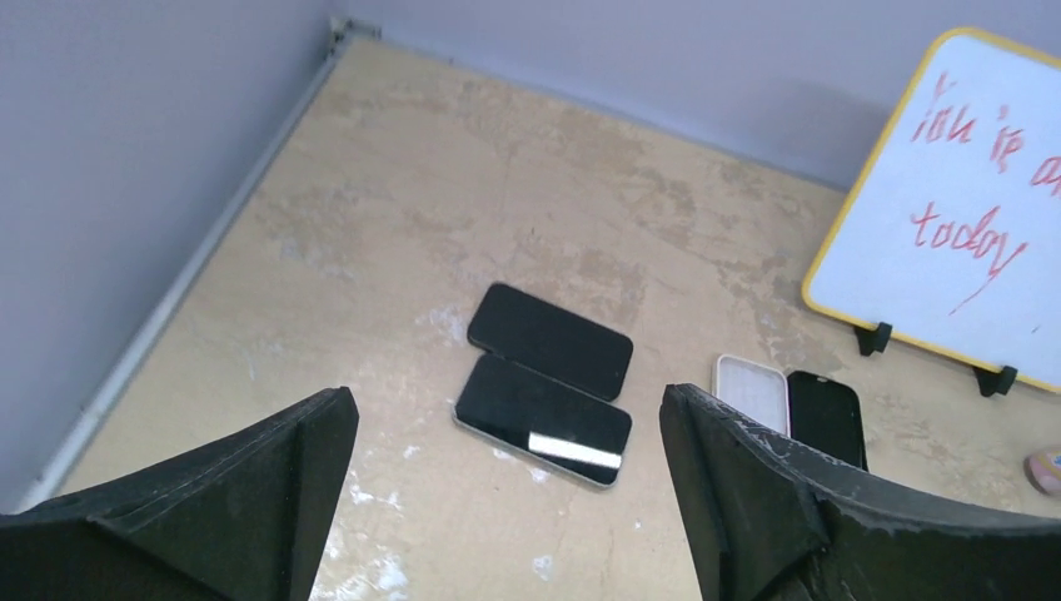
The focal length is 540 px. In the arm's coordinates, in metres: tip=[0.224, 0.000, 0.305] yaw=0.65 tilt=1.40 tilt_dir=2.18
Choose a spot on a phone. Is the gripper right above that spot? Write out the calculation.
Phone: at (528, 412)
Spot straight below the gripper: (444, 550)
Gap right in the picture ≈ 0.060 m
Gap up in the picture ≈ 0.107 m
Picture right, in the arm's axes = (cos(yaw), sin(yaw)) = (cos(0.65), sin(0.65)) = (0.796, 0.605)
Picture up, in the arm's axes = (-sin(yaw), cos(yaw)) = (-0.605, 0.796)
Move = gap right × picture right + gap up × picture up = 0.060 × (0.796, 0.605) + 0.107 × (-0.605, 0.796) = (-0.017, 0.121) m
Target = tip + move = (0.224, 0.000) + (-0.017, 0.121) = (0.207, 0.121) m
Length of the move = √((-0.017)² + 0.121²) = 0.122 m
Lined up (within 0.02 m)? 0.122 ≥ 0.02, so no
